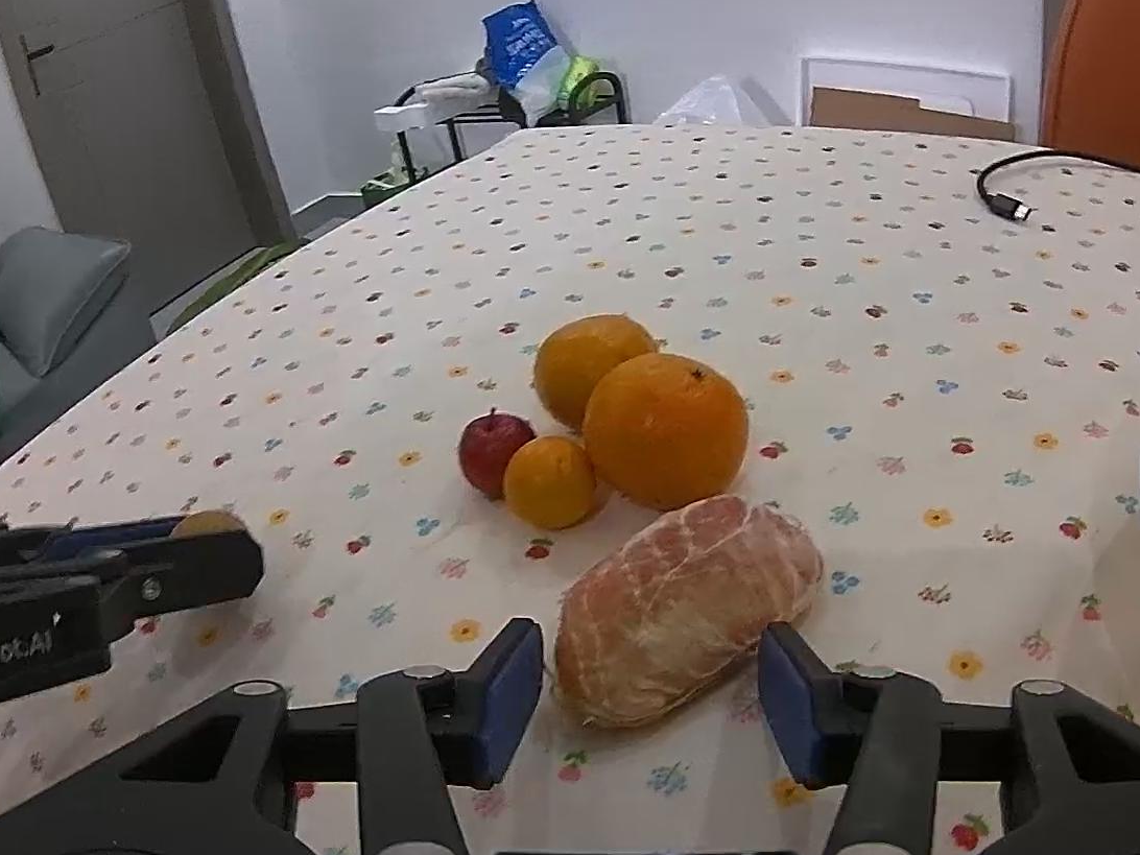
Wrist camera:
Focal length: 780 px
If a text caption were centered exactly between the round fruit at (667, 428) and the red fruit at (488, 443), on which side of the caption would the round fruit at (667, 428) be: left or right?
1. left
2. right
2.
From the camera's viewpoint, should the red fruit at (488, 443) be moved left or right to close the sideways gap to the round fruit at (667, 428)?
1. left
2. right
2.
